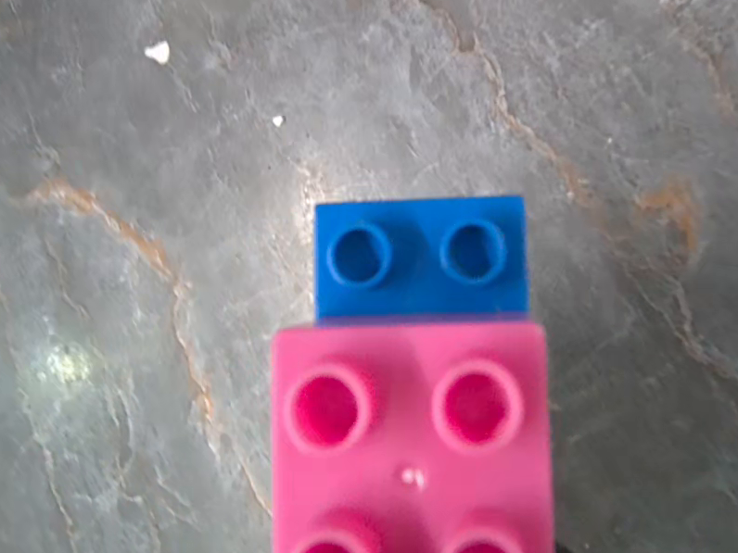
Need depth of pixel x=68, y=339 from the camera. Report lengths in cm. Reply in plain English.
From where the picture was taken, pixel x=68, y=339 is about 23.4 centimeters away.

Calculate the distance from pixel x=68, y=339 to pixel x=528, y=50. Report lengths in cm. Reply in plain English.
Taking depth into account, pixel x=68, y=339 and pixel x=528, y=50 are 18.2 centimeters apart.

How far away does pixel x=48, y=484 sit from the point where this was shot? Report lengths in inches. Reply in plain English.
Along the camera's viewing axis, pixel x=48, y=484 is 9.3 inches out.

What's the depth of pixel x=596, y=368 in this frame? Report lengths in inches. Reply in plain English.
Pixel x=596, y=368 has a depth from the camera of 6.0 inches.

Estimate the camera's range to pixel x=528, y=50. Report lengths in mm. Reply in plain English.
The camera is separated from pixel x=528, y=50 by 161 millimeters.

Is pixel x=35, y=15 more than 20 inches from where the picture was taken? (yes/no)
No

